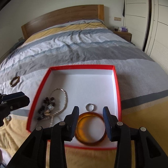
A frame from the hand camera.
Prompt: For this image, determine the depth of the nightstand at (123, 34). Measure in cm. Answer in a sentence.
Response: The nightstand at (123, 34) sits about 115 centimetres away.

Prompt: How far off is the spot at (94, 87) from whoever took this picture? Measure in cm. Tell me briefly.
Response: 22 centimetres, roughly.

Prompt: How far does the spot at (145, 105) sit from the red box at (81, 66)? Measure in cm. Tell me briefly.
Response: ~21 centimetres

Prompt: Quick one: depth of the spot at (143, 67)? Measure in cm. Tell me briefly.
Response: Somewhere near 25 centimetres.

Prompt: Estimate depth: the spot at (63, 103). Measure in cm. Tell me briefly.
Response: Looks like 20 centimetres.

